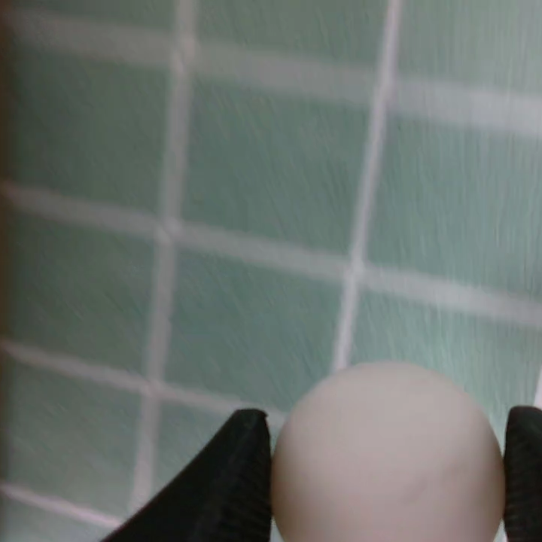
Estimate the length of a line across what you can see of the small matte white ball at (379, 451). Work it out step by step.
Real span ≈ 3.4 cm
Edges: (275, 451), (500, 451)
Span in pixels = 500 - 275 = 225 px
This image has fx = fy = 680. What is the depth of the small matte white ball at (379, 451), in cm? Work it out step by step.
Distance = focal length · real span / span in pixels = 680 · 3.4 / 225 = 10.3 cm
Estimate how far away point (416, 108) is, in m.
0.14
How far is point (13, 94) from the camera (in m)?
0.15
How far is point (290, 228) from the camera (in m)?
0.15
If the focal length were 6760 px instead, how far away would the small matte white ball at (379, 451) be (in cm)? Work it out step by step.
Distance = focal length · real span / span in pixels = 6760 · 3.4 / 225 = 102.2 cm
